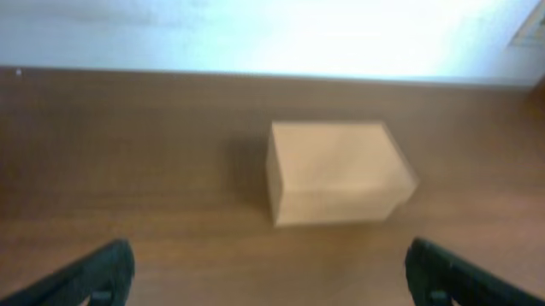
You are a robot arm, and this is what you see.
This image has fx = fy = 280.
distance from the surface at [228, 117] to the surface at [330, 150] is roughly 27 centimeters
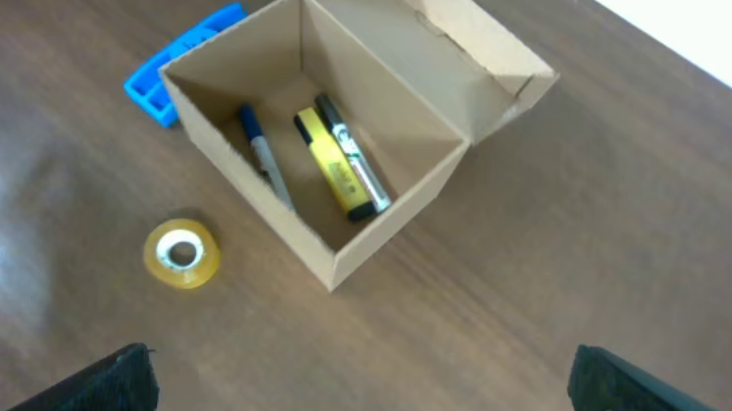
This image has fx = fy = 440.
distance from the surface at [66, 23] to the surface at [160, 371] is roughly 37 centimeters
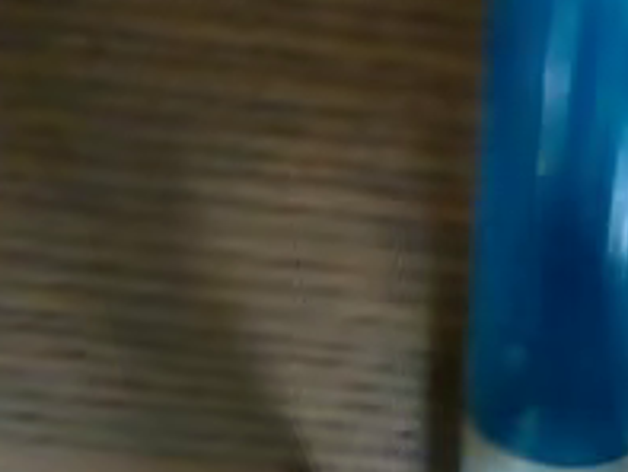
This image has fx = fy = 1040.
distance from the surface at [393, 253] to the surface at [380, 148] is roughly 1 centimeter
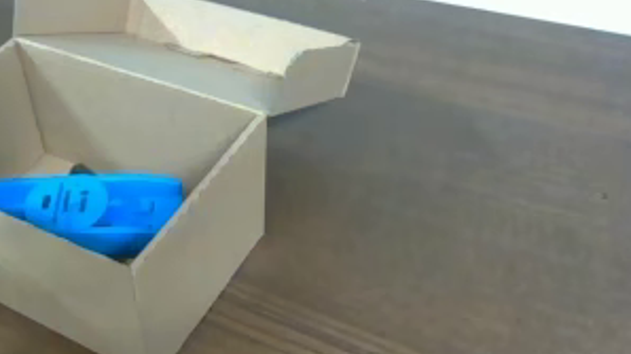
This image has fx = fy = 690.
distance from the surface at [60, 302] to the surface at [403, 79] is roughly 35 centimeters
